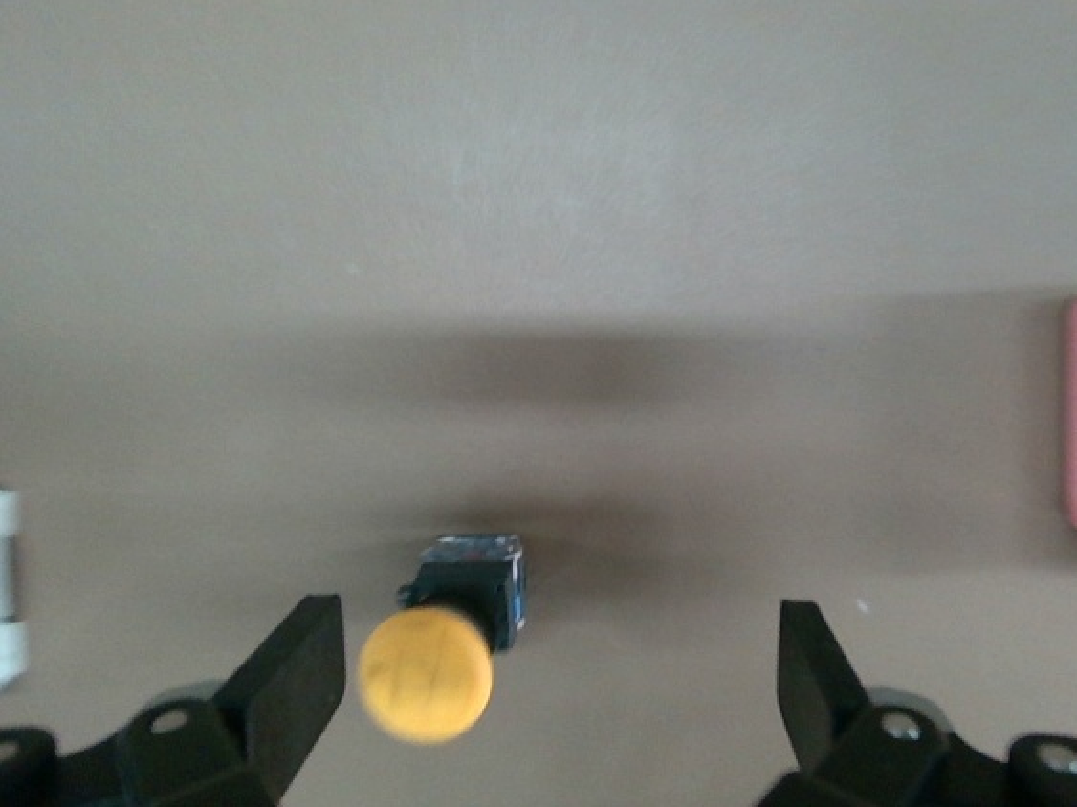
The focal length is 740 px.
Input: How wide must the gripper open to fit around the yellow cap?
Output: 37 millimeters.
